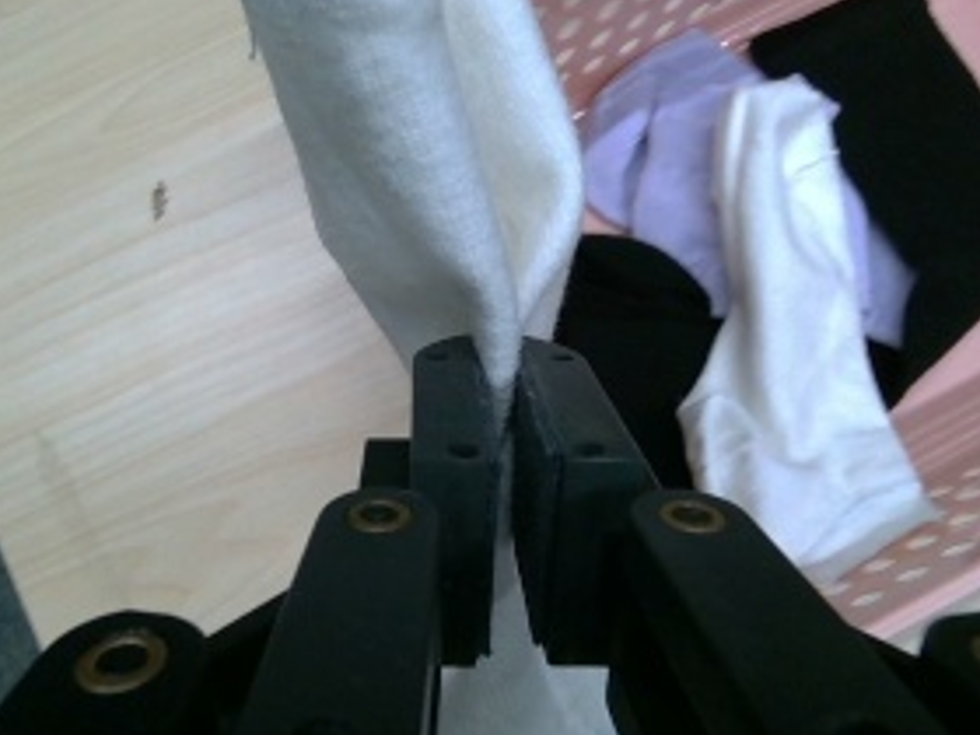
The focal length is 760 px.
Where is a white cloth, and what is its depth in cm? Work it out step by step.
Position in the image: (799, 456)
Edges: (721, 119), (833, 574)
Apparent size = √((833 − 721)² + (574 − 119)²) = 469 px
Real size ≈ 15.6 cm
Distance = focal length × real size ÷ apparent size = 760 × 15.6 ÷ 469 = 25.3 cm
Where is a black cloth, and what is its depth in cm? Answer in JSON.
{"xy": [978, 218], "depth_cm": 27.8}
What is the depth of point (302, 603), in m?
0.06
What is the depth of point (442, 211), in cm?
10.6
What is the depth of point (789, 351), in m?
0.26
